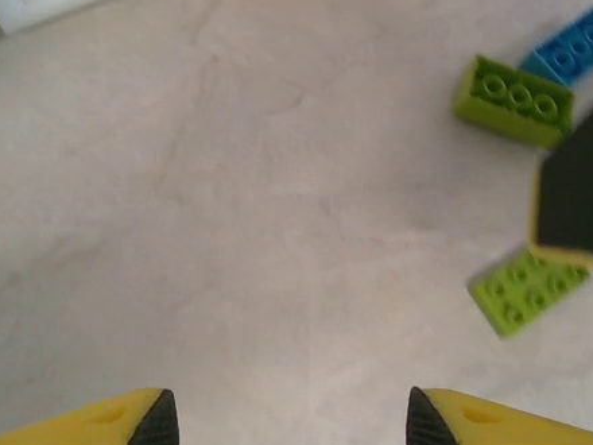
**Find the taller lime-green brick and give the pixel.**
(514, 100)

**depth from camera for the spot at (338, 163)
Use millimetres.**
The spot at (338, 163) appears at a camera distance of 297 millimetres.

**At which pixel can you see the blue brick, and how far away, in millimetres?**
(576, 43), 324 millimetres

